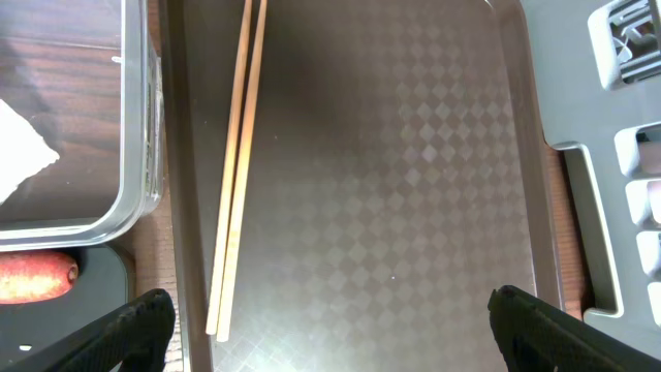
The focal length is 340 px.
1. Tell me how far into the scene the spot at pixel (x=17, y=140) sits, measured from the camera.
The spot at pixel (x=17, y=140) lies at roughly 0.187 metres from the camera.
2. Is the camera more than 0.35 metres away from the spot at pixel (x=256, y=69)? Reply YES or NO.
NO
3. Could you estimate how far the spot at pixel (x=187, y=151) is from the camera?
The spot at pixel (x=187, y=151) sits 0.223 metres from the camera.
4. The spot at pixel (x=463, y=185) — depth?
The distance from the camera to the spot at pixel (x=463, y=185) comes out to 0.282 metres.
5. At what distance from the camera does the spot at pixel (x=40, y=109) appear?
The spot at pixel (x=40, y=109) is at a depth of 0.205 metres.
